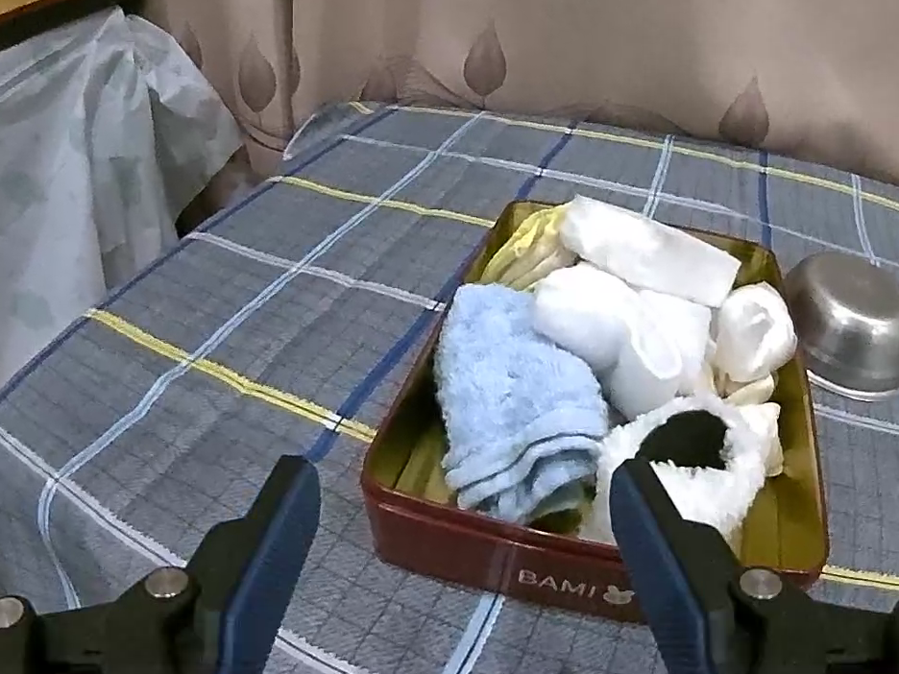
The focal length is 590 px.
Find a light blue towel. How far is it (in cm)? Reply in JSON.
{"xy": [522, 408], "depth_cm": 23.1}
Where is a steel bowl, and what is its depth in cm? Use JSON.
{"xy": [854, 317], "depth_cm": 29.8}
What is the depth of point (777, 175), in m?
0.521
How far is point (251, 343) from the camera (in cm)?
33.0
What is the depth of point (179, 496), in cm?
23.6
